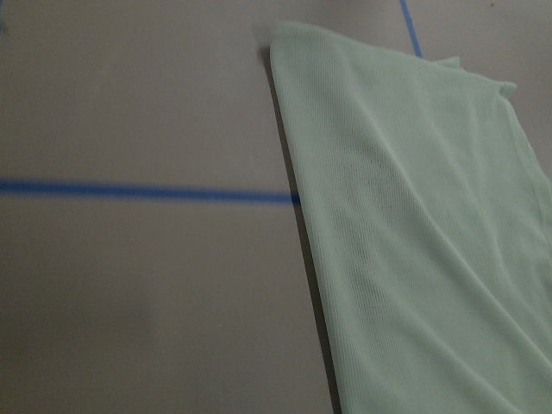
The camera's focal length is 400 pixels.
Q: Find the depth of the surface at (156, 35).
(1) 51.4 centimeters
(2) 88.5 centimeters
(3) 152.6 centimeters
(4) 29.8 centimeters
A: (4)
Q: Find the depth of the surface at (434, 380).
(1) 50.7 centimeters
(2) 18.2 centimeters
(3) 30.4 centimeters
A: (3)
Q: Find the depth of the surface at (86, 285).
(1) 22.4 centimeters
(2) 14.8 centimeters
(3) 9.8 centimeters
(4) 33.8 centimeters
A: (1)
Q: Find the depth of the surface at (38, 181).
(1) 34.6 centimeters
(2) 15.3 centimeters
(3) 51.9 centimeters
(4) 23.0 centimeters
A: (4)
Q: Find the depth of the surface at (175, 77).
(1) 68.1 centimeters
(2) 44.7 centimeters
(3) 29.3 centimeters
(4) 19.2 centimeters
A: (3)
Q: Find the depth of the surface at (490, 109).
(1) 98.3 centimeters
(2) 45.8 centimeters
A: (2)
